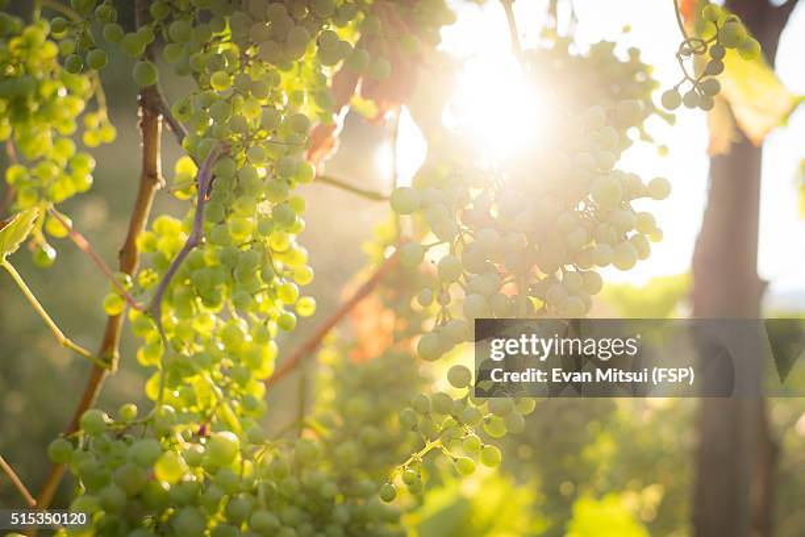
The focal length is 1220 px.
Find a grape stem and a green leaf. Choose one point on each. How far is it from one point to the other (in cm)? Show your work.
Grape stem: pixel (194, 236), depth ≈ 54.9 cm
Green leaf: pixel (754, 98), depth ≈ 71.9 cm
Difference in the image plane ≈ 31.3 cm
Depth difference = 71.9 − 54.9 = 17.0 cm
Total distance = √(difference in the image plane² + depth difference²) = √(31.3² + 17.0²) = 35.6 cm
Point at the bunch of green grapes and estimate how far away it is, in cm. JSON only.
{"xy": [536, 213], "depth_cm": 54.1}
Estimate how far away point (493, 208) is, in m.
0.563
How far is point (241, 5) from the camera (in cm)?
58.4
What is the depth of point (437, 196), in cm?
55.8
